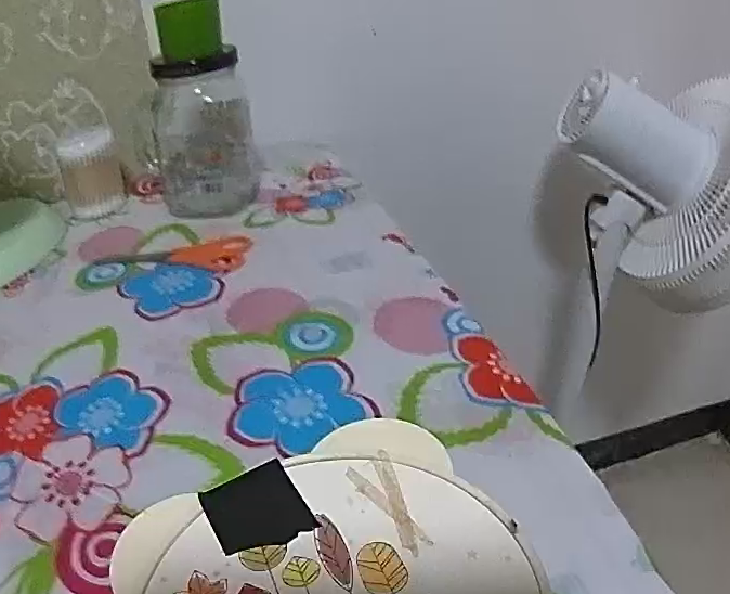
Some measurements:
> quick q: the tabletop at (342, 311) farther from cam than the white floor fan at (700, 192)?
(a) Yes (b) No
b
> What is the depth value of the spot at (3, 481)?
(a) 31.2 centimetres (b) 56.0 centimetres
a
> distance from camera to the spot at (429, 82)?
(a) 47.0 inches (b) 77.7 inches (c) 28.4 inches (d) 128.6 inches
c
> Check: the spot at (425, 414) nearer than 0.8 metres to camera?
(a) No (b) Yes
b
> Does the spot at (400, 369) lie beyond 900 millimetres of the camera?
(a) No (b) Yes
a
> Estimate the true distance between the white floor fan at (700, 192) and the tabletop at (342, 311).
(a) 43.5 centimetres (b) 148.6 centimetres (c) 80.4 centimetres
a
